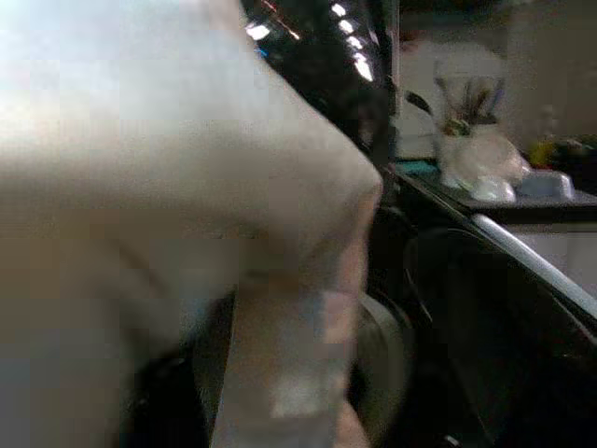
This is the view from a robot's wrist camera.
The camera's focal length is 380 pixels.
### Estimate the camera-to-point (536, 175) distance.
0.860 metres.

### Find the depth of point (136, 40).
0.066 metres.

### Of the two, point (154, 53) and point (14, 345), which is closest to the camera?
Point (154, 53).

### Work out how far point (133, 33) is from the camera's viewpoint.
0.066 metres.

